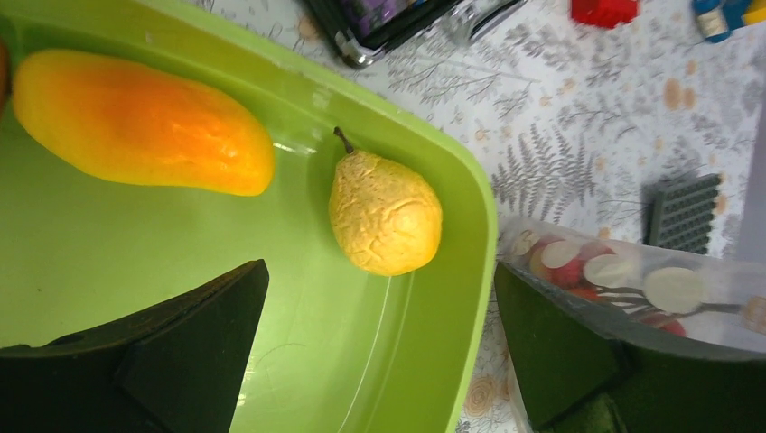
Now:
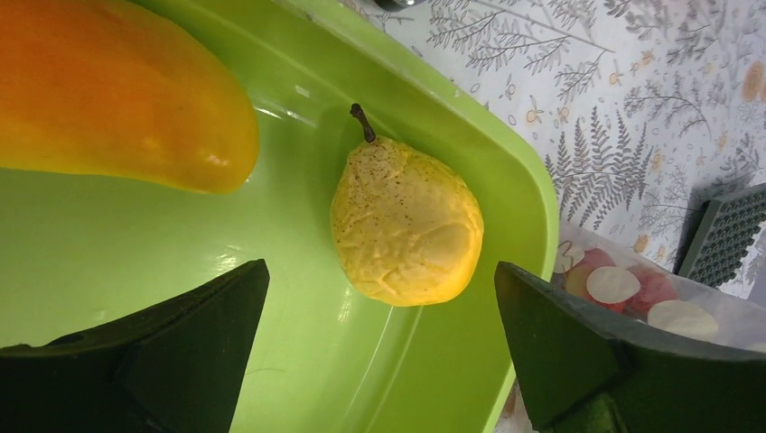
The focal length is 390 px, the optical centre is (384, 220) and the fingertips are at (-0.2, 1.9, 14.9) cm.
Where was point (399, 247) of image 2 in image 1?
[377, 220]
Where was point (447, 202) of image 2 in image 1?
[407, 187]
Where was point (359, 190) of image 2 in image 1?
[345, 186]
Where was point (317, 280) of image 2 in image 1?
[324, 265]
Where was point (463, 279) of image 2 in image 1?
[430, 245]
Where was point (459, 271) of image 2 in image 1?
[423, 237]
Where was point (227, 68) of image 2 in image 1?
[254, 116]
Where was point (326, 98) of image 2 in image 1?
[320, 130]
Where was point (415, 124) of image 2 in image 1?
[384, 141]
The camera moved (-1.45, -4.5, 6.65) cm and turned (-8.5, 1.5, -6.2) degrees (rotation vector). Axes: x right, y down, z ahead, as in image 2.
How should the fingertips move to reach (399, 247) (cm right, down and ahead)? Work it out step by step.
Same point in image 1: (377, 220)
Lens distortion: small
With the camera's turn undone = (377, 220) rotated by (8.5, -1.5, 6.2) degrees = (370, 160)
Disparity in y = 160 − 247 = -87 px
Pixels from centre = 160 − 220 = -60 px
Depth = (focal length × move down − pixels from centre × move ahead) / disparity = (390 × (-4.5) − (-60) × 6.65) / (-87) = (-1755 − (-399)) / (-87) = -1356 / (-87) = 15.6 cm
Right of the camera = (x − centre x) × depth / focal length = (399 − 384) × 15.6 / 390 = 0.6 cm
Down from the camera = (y − centre y) × depth / focal length = (247 − 220) × 15.6 / 390 = 1.1 cm
From the fingertips = (right, down, depth) − fingertips = (0.6, 1.1, 15.6) − (-0.2, 1.9, 14.9) = (0.8, -0.8, 0.7) cm
Would closing now pinch that exact spot? maybe
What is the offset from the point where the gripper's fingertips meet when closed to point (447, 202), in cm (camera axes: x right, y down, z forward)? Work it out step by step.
Same point in image 1: (407, 187)
Lens distortion: small
With the camera's turn undone = (407, 187) rotated by (8.5, -1.5, 6.2) degrees = (404, 130)
Disparity in y = 130 − 202 = -72 px
Pixels from centre = 130 − 220 = -90 px
Depth = (focal length × move down − pixels from centre × move ahead) / disparity = (390 × (-4.5) − (-90) × 6.65) / (-72) = (-1755 − (-598.5)) / (-72) = -1156.5 / (-72) = 16.1 cm
Right of the camera = (x − centre x) × depth / focal length = (447 − 384) × 16.1 / 390 = 2.6 cm
Down from the camera = (y − centre y) × depth / focal length = (202 − 220) × 16.1 / 390 = -0.7 cm
From the fingertips = (right, down, depth) − fingertips = (2.6, -0.7, 16.1) − (-0.2, 1.9, 14.9) = (2.8, -2.6, 1.2) cm
Would closing now pinch that exact spot? no
